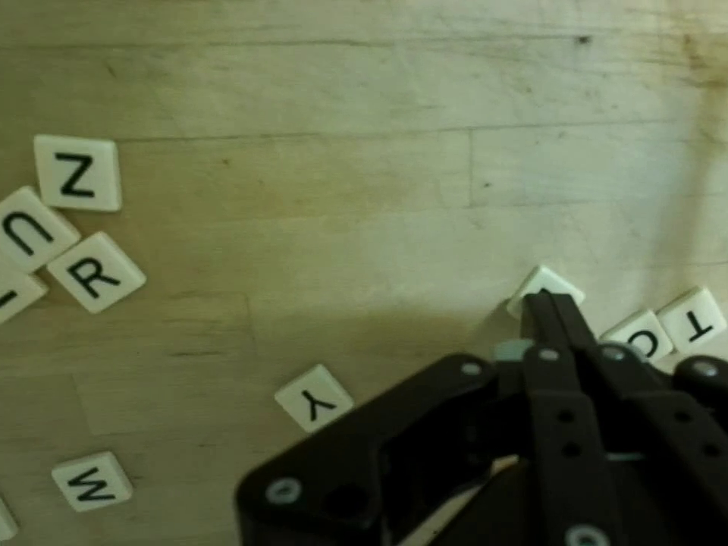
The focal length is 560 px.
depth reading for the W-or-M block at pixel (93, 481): 18.2 centimeters
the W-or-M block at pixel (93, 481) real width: 2.1 centimeters
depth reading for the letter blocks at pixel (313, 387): 18.0 centimeters
